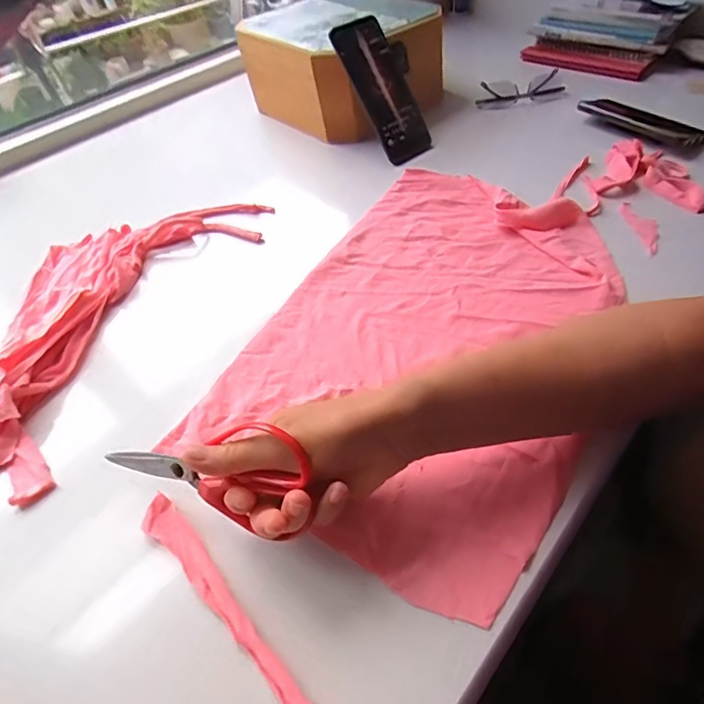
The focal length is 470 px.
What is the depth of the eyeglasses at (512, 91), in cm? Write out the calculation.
Edge pixels: (474, 101), (564, 85)
Physical span parallel to the image plane ≈ 14.5 cm
Apparent span = sqrt((564 - 474)^2 + (101 - 85)^2) = 91 px
Depth = focal length * physical span / apparent span = 470 * 14.5 / 91 = 74.9 cm
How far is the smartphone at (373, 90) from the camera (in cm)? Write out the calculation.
Edge pixels: (350, 22), (417, 156)
Physical span parallel to the image plane ≈ 19.1 cm
Apparent span = sqrt((417 - 350)^2 + (156 - 22)^2) = 150 px
Depth = focal length * physical span / apparent span = 470 * 19.1 / 150 = 59.8 cm
